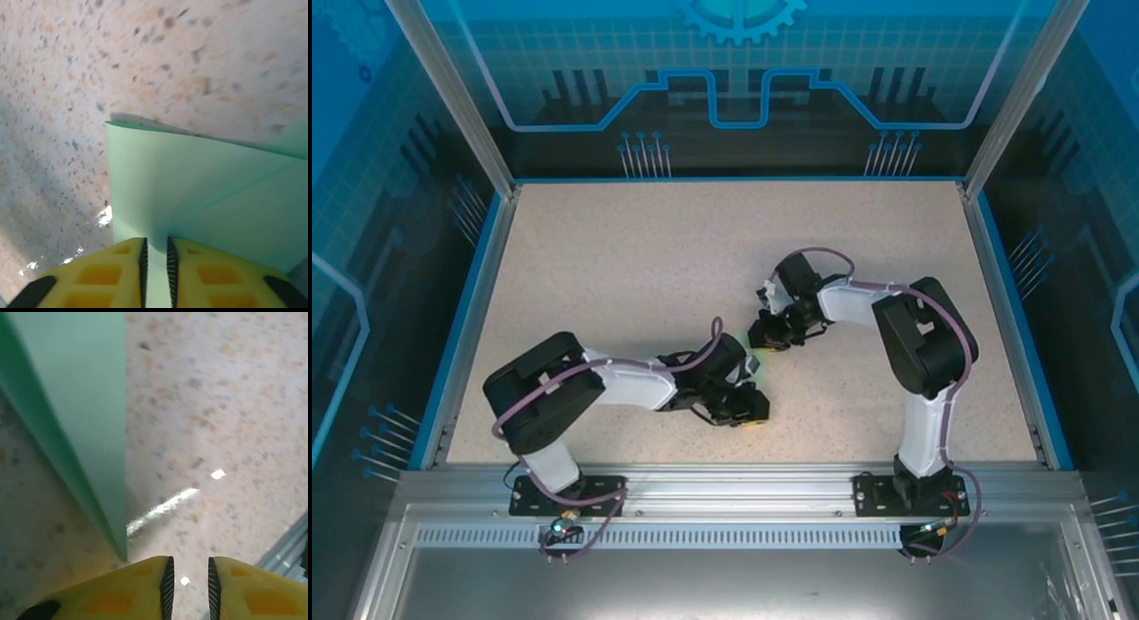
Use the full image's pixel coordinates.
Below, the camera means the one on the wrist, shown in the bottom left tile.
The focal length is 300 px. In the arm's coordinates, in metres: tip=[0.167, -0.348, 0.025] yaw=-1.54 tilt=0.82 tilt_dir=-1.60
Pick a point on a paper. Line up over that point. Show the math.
Paper: at (72, 377)
Going straight down, the gripper lands at: (155, 543)
Offset right in the picture ≈ -0.019 m
Offset up in the picture ≈ 0.062 m
Picture right, in the arm's axes = (cos(yaw), sin(yaw)) = (cos(-1.54), sin(-1.54)) = (0.031, -1.000)
Picture up, in the arm's axes = (-sin(yaw), cos(yaw)) = (1.000, 0.031)
Move = offset right × picture right + offset up × picture up = -0.019 × (0.031, -1.000) + 0.062 × (1.000, 0.031) = (0.061, 0.021) m
Target = tip + move = (0.167, -0.348) + (0.061, 0.021) = (0.228, -0.327) m
Length of the move = √(0.061² + 0.021²) = 0.065 m
Lined up already (within 0.02 m)? 0.065 ≥ 0.02, so no
